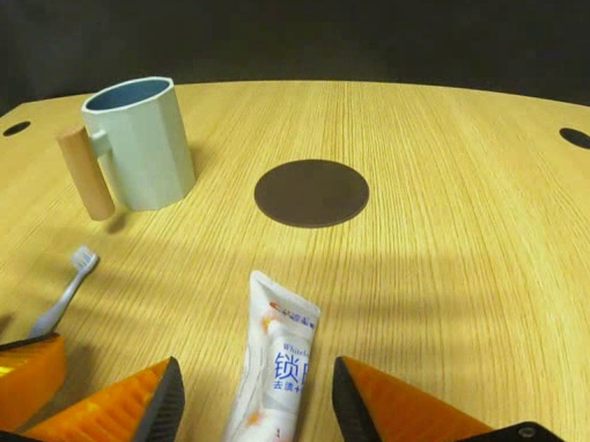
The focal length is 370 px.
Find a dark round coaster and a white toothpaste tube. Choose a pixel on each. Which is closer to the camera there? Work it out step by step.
Dark round coaster: pixel (312, 193), depth ≈ 28.6 cm
White toothpaste tube: pixel (256, 439), depth ≈ 12.2 cm
Compare the depths: 12.2 < 28.6
Closer: white toothpaste tube
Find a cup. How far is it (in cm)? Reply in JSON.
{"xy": [127, 138], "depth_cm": 24.8}
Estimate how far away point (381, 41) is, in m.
0.424
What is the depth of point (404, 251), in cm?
22.6
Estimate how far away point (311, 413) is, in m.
0.149
